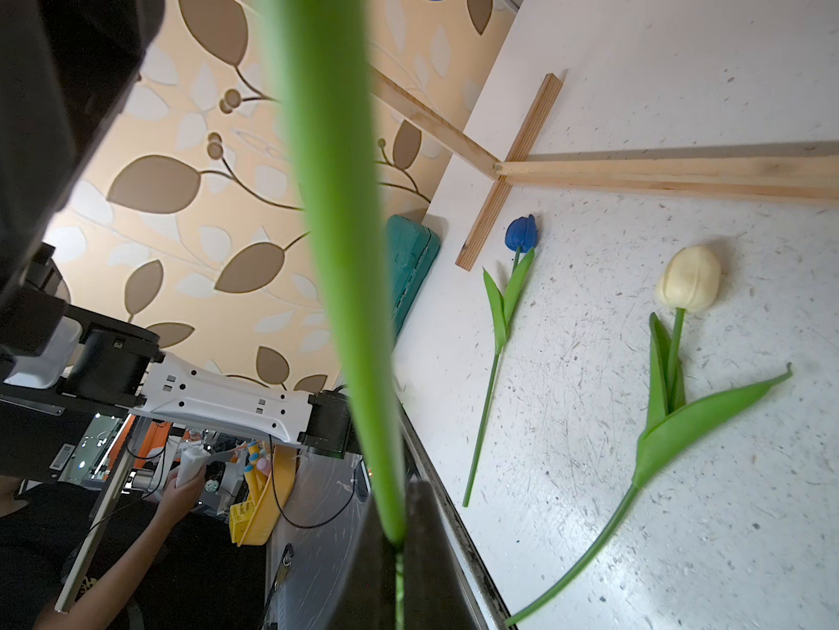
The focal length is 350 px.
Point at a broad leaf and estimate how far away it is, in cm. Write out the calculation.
Position in the image: (489, 283)
Endpoints: (491, 278), (502, 347)
Apparent span = √((502 − 491)² + (347 − 278)²) = 70 px
Actual span ≈ 8.1 cm
Distance = focal length × actual span ÷ apparent span = 350 × 8.1 ÷ 70 = 40.5 cm
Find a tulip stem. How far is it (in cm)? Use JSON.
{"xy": [678, 320], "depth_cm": 25.1}
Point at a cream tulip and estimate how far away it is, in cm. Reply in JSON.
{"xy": [688, 283], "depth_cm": 23.9}
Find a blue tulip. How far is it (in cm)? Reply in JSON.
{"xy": [520, 234], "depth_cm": 41.3}
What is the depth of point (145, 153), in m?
0.614
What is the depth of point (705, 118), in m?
0.293
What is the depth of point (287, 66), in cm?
3.5
